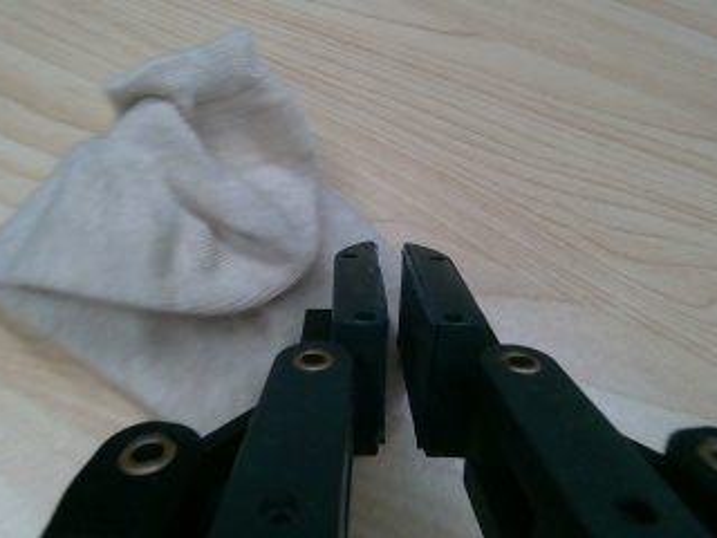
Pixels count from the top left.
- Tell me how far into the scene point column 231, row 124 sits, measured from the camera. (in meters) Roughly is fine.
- 0.12 m
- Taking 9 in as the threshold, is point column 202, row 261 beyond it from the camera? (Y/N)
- N
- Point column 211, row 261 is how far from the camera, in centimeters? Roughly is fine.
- 10 cm
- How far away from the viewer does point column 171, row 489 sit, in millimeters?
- 53 mm
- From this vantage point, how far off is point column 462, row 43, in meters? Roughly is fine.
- 0.18 m
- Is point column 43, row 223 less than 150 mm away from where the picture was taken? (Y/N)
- Y
